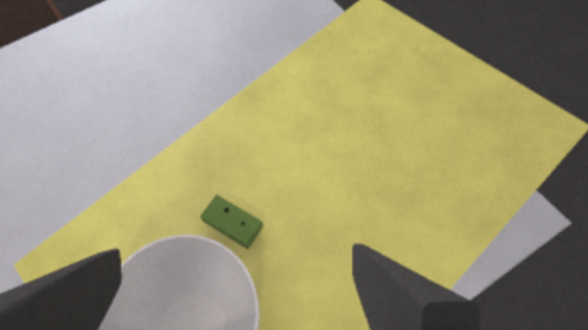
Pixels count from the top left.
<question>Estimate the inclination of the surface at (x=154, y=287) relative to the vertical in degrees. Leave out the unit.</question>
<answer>42</answer>
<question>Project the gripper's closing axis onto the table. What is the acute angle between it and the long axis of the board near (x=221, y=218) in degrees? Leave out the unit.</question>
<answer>34</answer>
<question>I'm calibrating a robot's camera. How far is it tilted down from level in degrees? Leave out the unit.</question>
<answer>62</answer>
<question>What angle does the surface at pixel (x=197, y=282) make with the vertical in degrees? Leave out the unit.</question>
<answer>52</answer>
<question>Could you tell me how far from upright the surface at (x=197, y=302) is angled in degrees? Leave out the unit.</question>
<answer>89</answer>
